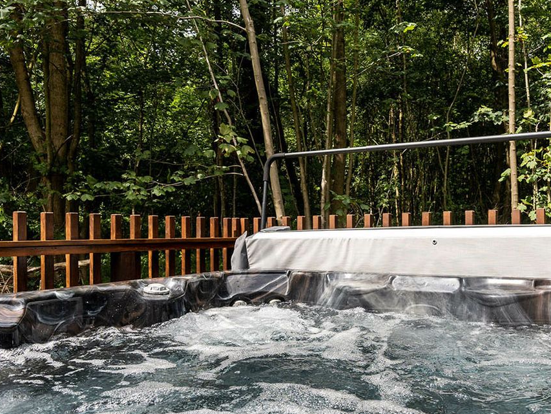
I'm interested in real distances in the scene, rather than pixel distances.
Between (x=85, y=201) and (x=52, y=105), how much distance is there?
115cm

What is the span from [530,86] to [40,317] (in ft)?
21.6

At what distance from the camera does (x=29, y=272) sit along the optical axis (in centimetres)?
488

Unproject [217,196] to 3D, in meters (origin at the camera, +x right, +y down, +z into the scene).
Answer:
(-0.85, -0.14, 7.63)

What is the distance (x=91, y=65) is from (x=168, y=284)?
6432 millimetres

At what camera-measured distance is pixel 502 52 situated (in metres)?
7.75

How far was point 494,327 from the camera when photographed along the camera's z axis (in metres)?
1.80

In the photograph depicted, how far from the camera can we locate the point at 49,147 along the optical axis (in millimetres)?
5847

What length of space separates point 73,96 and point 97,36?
1.17m

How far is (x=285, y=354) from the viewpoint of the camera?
1.66 metres

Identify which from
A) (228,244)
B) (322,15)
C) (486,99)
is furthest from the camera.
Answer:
(486,99)

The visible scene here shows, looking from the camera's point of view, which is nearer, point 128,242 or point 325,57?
point 128,242

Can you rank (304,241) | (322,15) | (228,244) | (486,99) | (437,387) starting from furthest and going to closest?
(486,99), (322,15), (228,244), (304,241), (437,387)

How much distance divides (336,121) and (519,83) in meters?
3.02

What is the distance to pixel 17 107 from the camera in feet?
24.5

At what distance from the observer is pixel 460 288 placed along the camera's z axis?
1.96m

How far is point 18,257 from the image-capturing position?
2.62 metres

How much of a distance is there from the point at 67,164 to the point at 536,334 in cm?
550

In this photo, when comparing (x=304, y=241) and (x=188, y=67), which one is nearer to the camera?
(x=304, y=241)

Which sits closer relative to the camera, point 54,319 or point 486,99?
point 54,319

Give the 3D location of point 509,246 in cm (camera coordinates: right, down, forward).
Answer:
(112, 19, 215)

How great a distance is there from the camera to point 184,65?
654cm

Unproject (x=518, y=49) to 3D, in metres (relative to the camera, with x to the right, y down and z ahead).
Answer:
(3.67, -2.37, 6.98)
